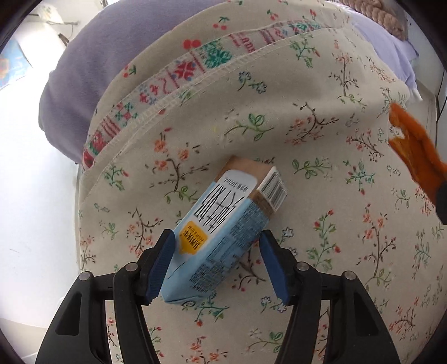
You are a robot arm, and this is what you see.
(1) teleop here, will the light-blue drink carton at pixel (223, 224) fit between the pads at 20 millimetres open?
Solution: no
(2) Would you say the floral cloth at pixel (307, 156) or the light-blue drink carton at pixel (223, 224) is farther from the camera?
Solution: the floral cloth
